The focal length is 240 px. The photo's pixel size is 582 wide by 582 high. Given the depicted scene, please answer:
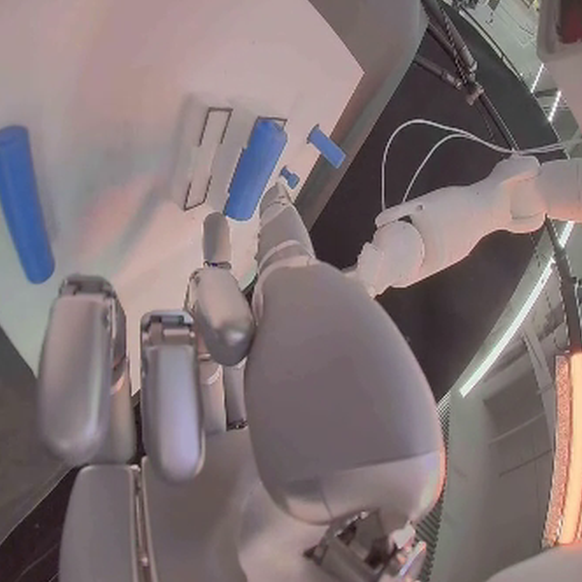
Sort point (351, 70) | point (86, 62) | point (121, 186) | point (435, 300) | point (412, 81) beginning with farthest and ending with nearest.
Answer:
point (435, 300)
point (412, 81)
point (351, 70)
point (121, 186)
point (86, 62)

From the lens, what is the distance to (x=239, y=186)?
0.499 ft

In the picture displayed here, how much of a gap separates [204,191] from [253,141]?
0.040 metres

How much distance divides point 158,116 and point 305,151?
8.54 inches

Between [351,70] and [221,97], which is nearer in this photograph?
[221,97]

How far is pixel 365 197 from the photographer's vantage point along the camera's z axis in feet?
2.301

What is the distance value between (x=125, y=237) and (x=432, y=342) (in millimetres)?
1196

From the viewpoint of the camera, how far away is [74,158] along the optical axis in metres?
0.061

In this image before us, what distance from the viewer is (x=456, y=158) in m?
0.566

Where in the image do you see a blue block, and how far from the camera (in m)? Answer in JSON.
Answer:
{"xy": [256, 165], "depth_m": 0.144}

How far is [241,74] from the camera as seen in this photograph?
0.366 ft

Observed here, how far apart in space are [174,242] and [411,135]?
0.700m

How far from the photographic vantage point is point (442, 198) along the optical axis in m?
0.352

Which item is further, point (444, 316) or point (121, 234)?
point (444, 316)

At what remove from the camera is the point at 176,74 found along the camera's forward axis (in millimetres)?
79

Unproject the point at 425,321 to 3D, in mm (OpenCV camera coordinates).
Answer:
(607, 111, 980)

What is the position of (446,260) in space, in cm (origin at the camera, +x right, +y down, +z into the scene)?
(26.6, -4.0, 35.8)

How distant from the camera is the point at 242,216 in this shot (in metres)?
0.168

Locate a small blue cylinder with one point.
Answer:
(20, 202)
